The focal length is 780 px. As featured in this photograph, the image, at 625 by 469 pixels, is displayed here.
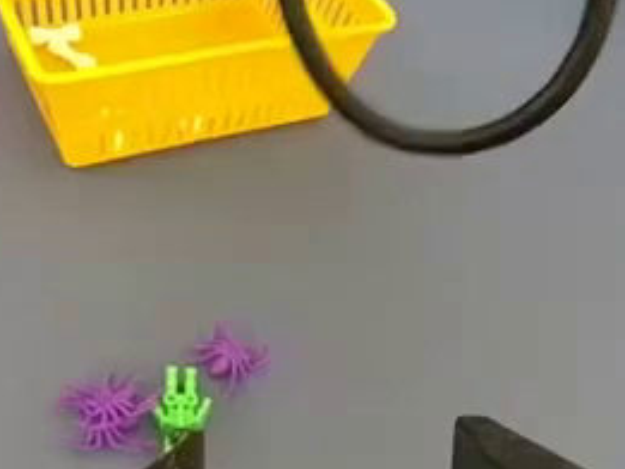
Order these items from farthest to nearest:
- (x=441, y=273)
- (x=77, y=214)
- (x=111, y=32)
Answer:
1. (x=111, y=32)
2. (x=441, y=273)
3. (x=77, y=214)

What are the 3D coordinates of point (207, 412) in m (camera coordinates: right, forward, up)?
(-0.035, 0.249, -0.059)

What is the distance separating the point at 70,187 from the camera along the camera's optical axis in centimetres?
30.9

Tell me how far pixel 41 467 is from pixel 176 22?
239mm

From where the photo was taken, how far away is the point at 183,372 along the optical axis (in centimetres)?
25.6

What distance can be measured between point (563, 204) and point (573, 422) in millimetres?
115

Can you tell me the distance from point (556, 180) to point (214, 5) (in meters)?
0.19

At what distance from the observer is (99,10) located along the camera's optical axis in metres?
0.37

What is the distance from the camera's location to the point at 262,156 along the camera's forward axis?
0.34 metres

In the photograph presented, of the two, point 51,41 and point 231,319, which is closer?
point 231,319

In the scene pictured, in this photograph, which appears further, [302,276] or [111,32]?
[111,32]

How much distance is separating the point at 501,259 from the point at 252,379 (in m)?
0.13

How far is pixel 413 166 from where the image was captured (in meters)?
0.36

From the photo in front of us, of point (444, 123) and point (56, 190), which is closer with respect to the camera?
point (56, 190)

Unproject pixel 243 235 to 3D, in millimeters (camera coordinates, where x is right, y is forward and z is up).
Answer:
(-29, 312, -1)

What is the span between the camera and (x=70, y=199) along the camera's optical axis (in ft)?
1.00

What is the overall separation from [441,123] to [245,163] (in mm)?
104

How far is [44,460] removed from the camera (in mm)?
232

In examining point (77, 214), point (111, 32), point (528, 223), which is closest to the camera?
point (77, 214)

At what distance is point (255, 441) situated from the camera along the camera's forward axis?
0.25 meters

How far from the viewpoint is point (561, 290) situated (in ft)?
1.08

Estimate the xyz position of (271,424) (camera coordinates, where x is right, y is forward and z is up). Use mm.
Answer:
(-14, 258, -65)

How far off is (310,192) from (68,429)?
14.7 cm
